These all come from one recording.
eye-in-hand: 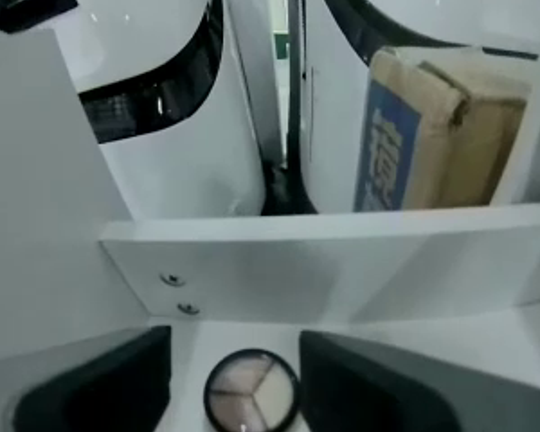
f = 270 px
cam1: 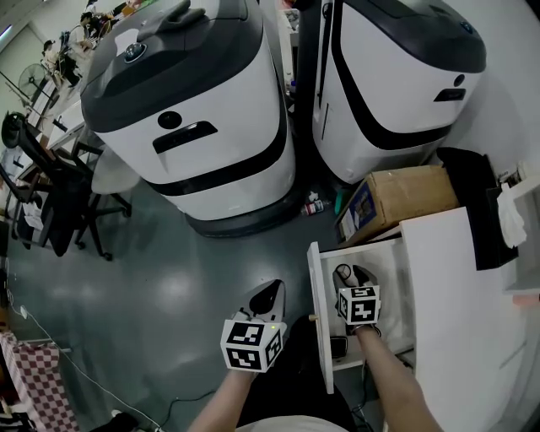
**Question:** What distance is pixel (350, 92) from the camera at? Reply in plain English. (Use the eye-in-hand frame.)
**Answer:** Close to 45.3 centimetres.

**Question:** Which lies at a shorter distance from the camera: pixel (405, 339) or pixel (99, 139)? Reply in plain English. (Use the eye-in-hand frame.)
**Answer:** Pixel (405, 339) is nearer.

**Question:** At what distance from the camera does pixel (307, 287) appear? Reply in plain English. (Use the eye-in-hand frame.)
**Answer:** It's about 14.0 centimetres away.

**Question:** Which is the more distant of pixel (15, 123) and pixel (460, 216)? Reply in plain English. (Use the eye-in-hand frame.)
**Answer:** My answer is pixel (460, 216).

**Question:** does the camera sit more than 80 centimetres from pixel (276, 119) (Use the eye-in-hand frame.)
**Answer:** Yep

